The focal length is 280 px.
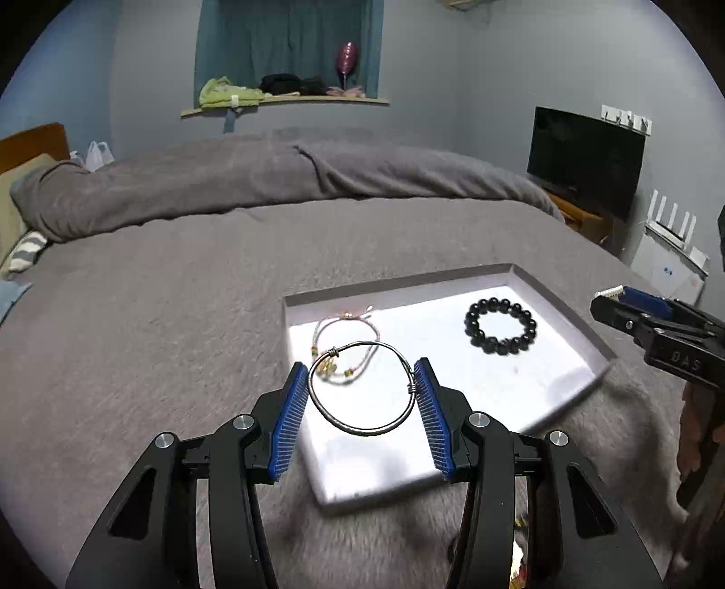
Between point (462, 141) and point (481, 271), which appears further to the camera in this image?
point (462, 141)

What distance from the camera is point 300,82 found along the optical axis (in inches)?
66.13

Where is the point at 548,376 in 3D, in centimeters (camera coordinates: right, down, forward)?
(18.1, 7.5, 22.0)

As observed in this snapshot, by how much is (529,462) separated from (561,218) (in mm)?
1025

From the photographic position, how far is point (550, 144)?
110.6cm

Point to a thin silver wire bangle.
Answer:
(363, 428)

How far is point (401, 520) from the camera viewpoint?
129mm

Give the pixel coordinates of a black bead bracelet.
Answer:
(501, 325)

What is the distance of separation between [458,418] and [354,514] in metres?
0.11

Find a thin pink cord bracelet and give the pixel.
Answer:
(347,324)

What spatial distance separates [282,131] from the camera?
0.95 metres

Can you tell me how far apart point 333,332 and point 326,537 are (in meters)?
0.18

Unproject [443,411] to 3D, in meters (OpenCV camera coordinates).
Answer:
(0.026, 0.036, 0.082)

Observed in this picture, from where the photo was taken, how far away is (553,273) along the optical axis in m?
0.38

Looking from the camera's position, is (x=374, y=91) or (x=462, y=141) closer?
(x=374, y=91)

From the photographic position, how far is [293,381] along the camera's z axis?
101 millimetres

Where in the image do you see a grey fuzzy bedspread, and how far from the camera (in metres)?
(159,317), 0.272 metres

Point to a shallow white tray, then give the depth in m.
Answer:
(562,378), 0.216 m

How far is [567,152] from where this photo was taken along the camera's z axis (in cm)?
101.3

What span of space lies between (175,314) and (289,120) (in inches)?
79.11

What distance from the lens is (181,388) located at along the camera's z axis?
0.663ft
